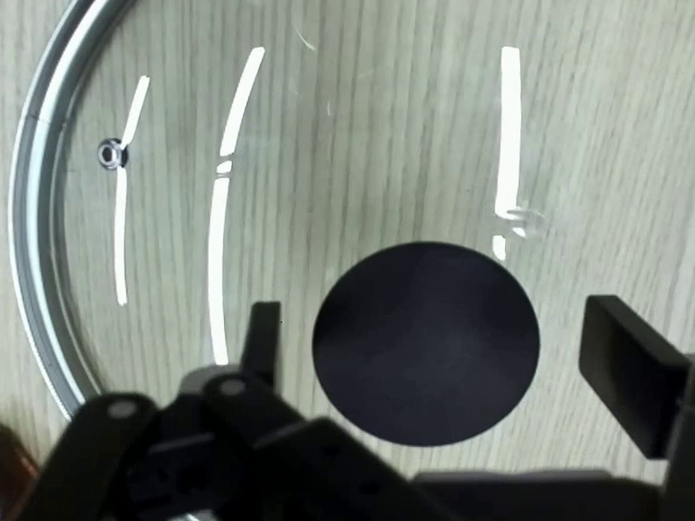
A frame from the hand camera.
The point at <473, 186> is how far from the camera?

About 0.223 m from the camera.

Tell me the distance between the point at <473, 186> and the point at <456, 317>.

Around 0.072 m.

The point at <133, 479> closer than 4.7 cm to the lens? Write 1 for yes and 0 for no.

0

